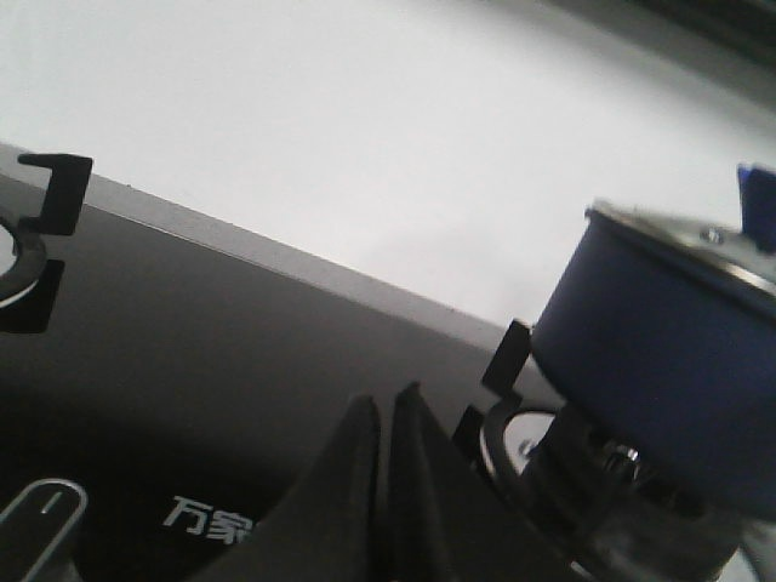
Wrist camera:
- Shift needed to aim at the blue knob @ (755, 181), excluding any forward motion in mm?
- right by 183 millimeters / up by 7 millimeters
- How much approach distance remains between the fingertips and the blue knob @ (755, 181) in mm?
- 193 millimeters
